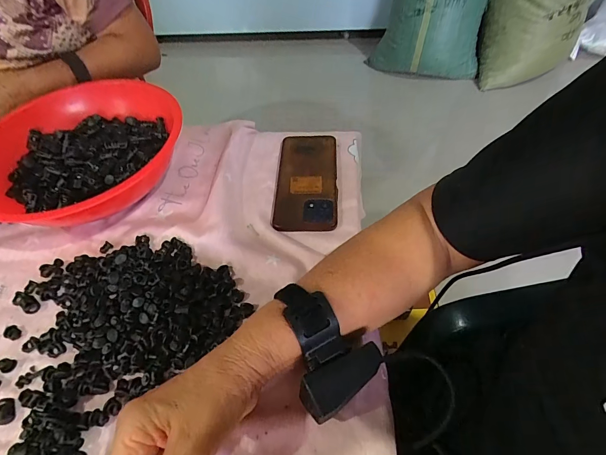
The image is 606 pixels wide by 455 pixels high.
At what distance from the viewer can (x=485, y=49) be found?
4.430ft

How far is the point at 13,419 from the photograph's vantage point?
0.956 ft

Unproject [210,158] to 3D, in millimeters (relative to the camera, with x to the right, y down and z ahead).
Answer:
(-132, -98, 481)

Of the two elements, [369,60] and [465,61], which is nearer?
[465,61]

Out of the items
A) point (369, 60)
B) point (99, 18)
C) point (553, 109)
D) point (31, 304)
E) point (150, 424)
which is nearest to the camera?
point (150, 424)

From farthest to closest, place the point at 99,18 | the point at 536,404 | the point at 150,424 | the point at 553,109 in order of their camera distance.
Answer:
1. the point at 99,18
2. the point at 536,404
3. the point at 553,109
4. the point at 150,424

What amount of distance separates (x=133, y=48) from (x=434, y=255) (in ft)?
2.052

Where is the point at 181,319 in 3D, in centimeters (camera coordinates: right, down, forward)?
(-11.5, 8.8, 32.1)

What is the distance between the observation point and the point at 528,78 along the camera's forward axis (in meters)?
1.416

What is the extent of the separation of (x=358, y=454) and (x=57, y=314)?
1.031 ft

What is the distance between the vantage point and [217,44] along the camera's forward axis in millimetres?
1954

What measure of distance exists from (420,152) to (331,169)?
1.319m

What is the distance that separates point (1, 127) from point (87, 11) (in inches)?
10.16

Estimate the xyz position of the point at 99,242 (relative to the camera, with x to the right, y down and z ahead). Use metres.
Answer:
(-0.240, 0.018, 0.400)

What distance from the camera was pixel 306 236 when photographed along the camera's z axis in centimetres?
38.7

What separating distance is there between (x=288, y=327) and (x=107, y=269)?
22.1 cm

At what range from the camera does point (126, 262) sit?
36.2cm

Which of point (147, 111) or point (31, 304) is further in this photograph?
point (147, 111)

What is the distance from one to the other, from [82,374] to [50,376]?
2.7 cm

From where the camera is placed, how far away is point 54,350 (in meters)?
0.322

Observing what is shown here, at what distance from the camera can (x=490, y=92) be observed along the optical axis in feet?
4.695

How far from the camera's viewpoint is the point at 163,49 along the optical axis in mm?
1926

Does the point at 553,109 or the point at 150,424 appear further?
the point at 553,109
